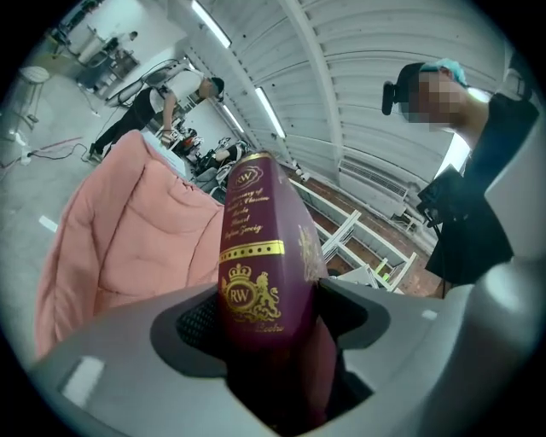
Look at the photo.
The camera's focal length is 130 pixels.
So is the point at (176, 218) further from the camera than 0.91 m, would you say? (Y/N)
N.
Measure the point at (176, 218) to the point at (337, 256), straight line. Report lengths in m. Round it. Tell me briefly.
Around 2.4 m.
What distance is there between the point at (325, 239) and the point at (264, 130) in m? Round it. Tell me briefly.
3.9 m
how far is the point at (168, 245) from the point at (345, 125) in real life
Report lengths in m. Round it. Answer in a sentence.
The distance is about 2.6 m.
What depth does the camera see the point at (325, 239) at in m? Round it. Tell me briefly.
About 2.2 m.
